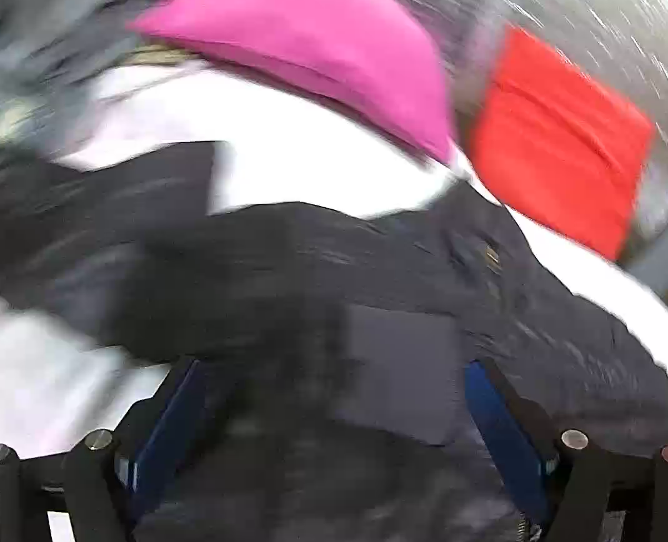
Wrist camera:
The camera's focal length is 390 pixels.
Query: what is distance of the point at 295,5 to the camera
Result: 34.6 cm
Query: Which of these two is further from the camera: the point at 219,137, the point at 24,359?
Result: the point at 219,137
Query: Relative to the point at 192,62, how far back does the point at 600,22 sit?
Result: 14.2 cm
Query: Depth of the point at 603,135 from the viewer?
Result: 58.7 cm
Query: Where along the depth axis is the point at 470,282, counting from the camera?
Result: 36.0 cm
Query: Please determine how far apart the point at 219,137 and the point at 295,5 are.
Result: 17.3 cm
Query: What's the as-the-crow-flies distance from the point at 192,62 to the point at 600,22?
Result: 78.0 cm
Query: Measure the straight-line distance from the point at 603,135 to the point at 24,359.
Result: 89.3 cm
